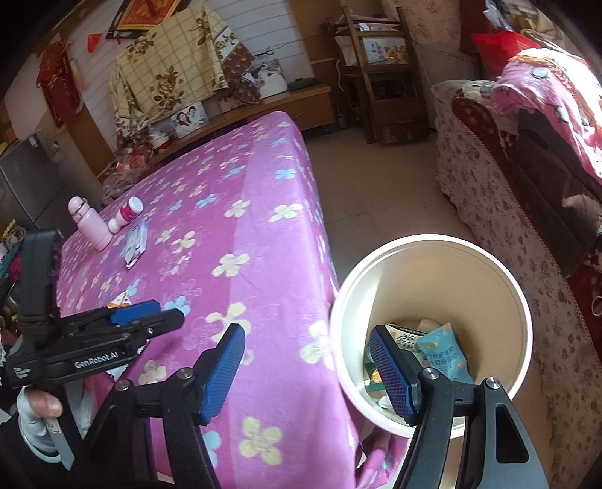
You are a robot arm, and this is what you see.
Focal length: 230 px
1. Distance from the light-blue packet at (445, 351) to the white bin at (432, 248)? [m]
0.185 m.
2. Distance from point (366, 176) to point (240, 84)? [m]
1.001 m.
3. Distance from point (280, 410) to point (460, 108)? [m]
0.708 m.
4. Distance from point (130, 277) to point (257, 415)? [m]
0.309 m.
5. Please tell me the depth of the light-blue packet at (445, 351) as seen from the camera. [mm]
323 mm.
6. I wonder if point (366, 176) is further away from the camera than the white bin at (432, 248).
Yes.
